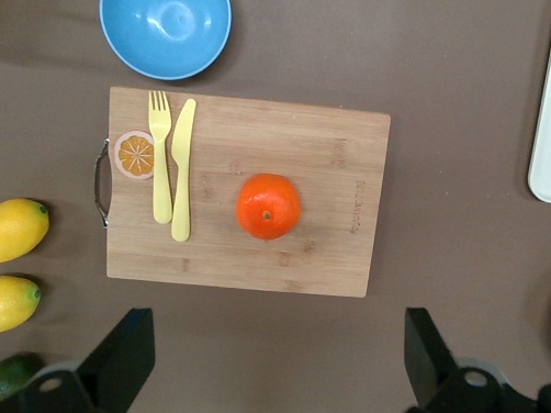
Input: how far in front of the tool tip is the wooden cutting board located at (329, 148), along the approach
(Unit: centimeters) Tell me briefly.
Output: 35.7cm ahead.
Input: Looking at the wrist camera feed, what's the up/down separation between the wooden cutting board located at (329, 148) and the gripper's pointing line (centimeters)? Tell me briefly.
Output: Offset is 4.0cm up.
Input: Does aligning the hand with the wooden cutting board located at (329, 148) involve moving right? (yes/no)
Output: yes
